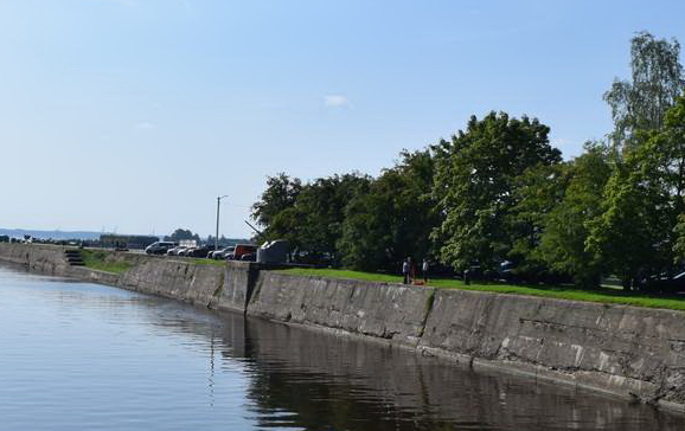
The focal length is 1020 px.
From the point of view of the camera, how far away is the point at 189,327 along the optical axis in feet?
146

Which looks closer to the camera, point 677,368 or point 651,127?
point 677,368

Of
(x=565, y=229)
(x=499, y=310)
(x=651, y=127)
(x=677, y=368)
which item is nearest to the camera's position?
(x=677, y=368)

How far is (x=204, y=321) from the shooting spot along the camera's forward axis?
48.8 m

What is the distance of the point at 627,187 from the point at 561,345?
35.6ft

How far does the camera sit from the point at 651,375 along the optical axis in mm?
26643

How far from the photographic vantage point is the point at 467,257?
157 feet

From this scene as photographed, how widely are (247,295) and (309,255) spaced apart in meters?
20.5

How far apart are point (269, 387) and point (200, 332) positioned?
53.7ft

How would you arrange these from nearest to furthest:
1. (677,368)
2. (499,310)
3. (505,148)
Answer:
1. (677,368)
2. (499,310)
3. (505,148)

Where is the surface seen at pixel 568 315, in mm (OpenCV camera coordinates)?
(6536, 2952, 30803)

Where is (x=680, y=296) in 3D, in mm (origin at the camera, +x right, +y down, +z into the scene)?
(12386, 3036, 39451)

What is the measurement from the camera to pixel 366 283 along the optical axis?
143 ft

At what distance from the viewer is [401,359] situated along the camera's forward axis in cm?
3492

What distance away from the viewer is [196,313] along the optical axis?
178 feet

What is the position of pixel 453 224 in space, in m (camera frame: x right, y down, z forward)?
(5.22, 0.45, 49.87)

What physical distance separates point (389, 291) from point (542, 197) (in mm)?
8675

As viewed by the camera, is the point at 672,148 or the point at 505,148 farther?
the point at 505,148

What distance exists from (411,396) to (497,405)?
84.8 inches

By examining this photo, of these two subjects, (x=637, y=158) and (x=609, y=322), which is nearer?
(x=609, y=322)

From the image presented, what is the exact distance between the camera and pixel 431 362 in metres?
34.4

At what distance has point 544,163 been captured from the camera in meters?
51.9

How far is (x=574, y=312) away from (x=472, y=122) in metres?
25.3
